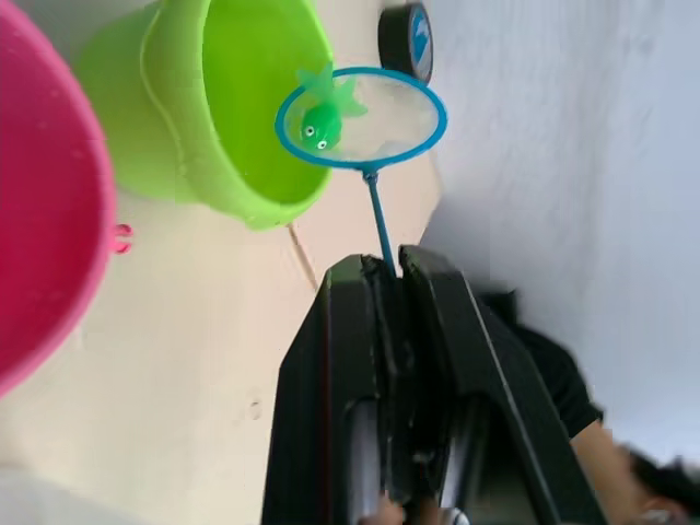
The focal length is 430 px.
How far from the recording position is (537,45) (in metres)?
0.537

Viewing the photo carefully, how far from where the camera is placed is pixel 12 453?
0.587ft

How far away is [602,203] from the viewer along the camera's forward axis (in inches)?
25.65

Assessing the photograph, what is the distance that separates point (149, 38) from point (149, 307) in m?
0.135

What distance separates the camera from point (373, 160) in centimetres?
17.6

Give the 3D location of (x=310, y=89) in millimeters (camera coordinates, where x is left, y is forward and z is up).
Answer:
(18, 189, 76)

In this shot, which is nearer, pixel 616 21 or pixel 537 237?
pixel 616 21

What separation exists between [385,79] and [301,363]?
178 millimetres

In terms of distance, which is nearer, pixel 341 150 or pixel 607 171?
pixel 341 150

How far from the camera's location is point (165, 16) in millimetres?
153

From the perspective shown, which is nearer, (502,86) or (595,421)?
(502,86)

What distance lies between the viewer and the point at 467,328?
0.063 meters

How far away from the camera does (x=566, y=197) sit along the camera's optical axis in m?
0.671

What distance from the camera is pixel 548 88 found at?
56.6 cm

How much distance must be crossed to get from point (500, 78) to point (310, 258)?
15.78 inches

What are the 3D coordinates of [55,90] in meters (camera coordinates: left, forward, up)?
(0.086, 0.122, 0.049)

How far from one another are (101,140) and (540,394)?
13.8 centimetres

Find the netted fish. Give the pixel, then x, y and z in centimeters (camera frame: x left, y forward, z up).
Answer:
(319, 119), at (1.3, 18.8, 6.2)
